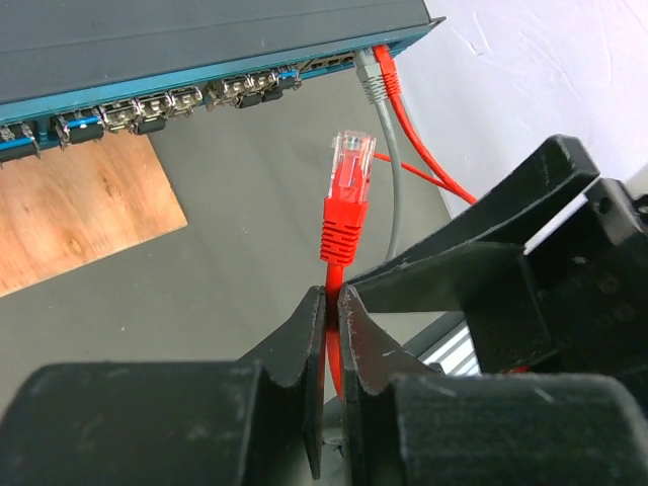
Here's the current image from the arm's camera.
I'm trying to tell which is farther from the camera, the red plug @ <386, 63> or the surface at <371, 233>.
the surface at <371, 233>

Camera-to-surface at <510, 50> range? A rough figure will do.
0.55 m

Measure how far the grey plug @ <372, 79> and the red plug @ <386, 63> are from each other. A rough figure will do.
0.02 m

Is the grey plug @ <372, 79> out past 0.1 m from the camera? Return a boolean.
true

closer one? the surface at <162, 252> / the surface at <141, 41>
the surface at <141, 41>

